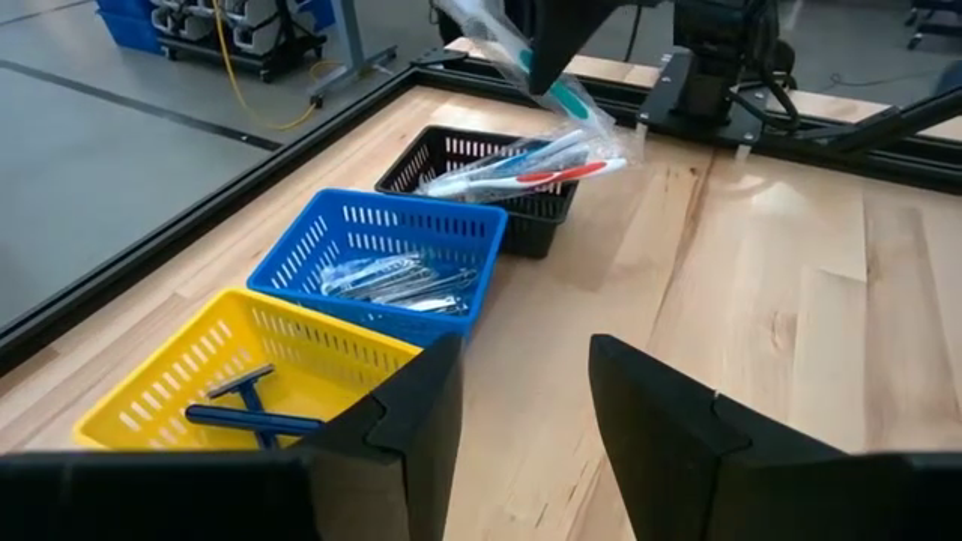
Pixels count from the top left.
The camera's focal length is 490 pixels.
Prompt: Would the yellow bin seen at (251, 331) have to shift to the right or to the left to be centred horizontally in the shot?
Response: right

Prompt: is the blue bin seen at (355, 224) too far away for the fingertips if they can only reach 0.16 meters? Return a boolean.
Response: true

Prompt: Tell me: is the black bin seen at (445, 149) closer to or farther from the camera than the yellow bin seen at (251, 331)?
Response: farther

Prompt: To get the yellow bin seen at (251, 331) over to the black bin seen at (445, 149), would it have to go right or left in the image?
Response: right

